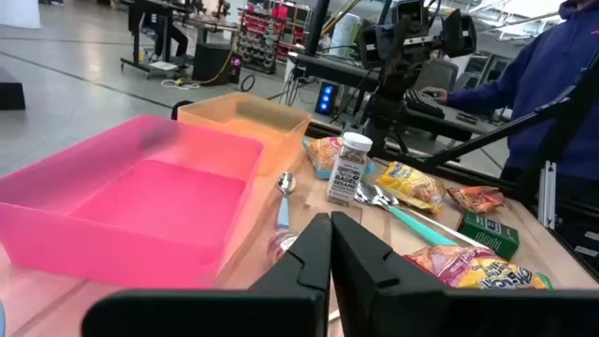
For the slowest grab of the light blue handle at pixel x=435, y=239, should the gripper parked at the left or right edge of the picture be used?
Left
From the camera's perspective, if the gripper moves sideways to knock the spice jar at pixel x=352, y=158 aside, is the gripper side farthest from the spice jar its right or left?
Left
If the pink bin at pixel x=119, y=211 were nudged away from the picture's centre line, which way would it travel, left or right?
Left
